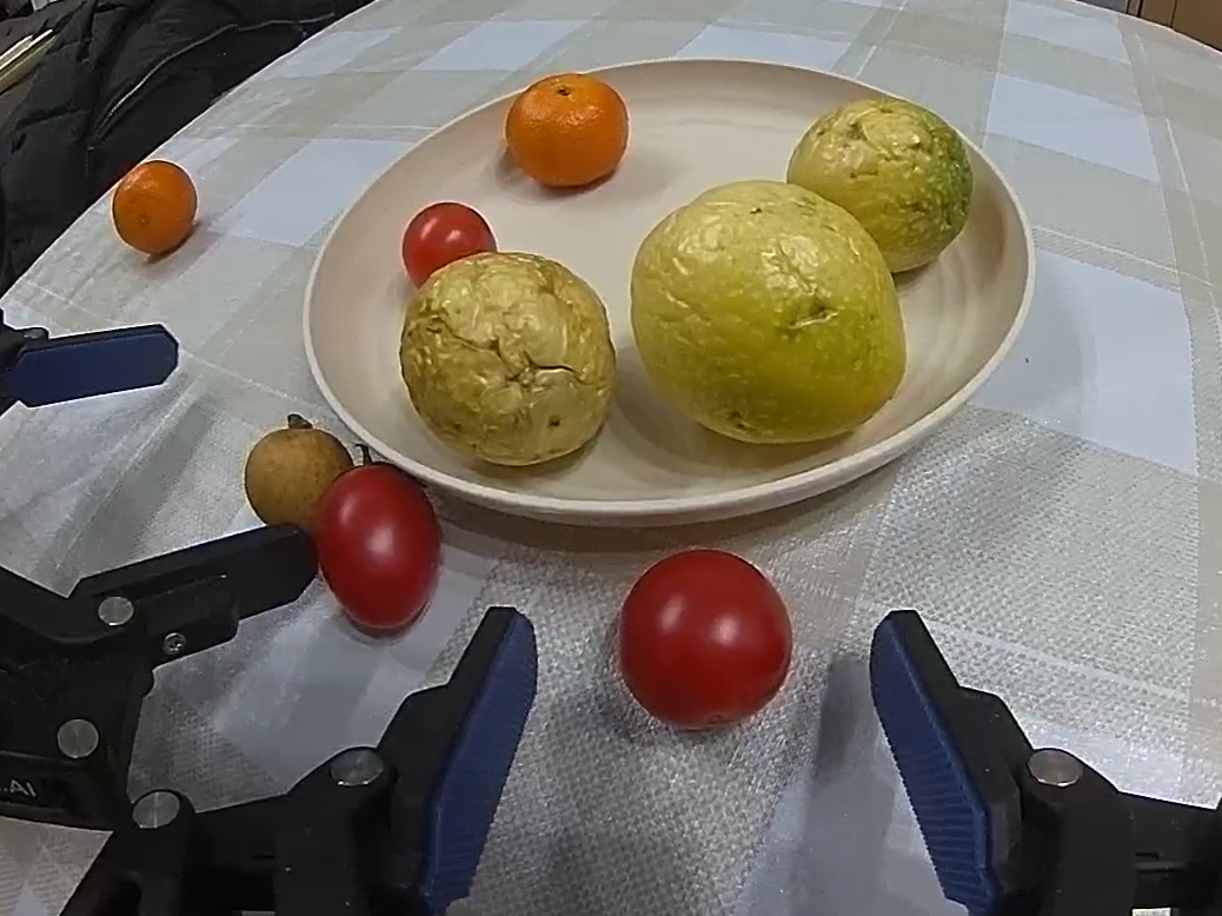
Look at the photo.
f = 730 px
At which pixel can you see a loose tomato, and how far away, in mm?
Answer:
(705, 638), 112 mm
